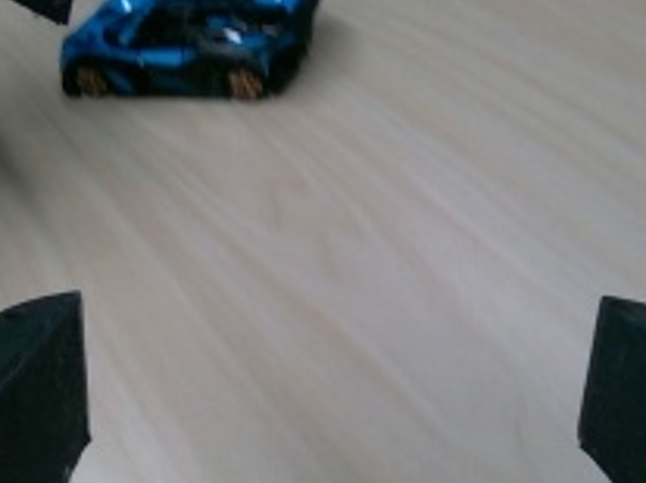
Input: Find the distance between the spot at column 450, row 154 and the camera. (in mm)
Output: 298 mm
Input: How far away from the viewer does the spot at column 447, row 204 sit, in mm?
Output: 281 mm
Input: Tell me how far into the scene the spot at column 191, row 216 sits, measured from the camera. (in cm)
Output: 29.8 cm
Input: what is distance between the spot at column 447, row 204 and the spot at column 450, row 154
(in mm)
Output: 28 mm
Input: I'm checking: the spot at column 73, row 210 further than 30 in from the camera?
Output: no
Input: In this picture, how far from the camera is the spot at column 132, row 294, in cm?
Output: 27.6 cm
